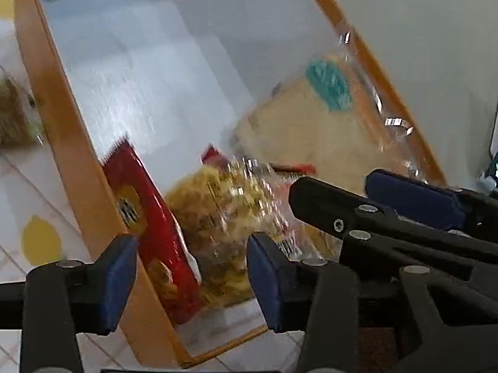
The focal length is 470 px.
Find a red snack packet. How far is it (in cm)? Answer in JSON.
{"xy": [168, 263], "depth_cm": 23.8}
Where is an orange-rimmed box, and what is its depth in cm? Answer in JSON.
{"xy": [182, 18], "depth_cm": 42.2}
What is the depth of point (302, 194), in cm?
18.7
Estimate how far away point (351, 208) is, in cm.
16.7
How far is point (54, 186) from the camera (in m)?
0.321
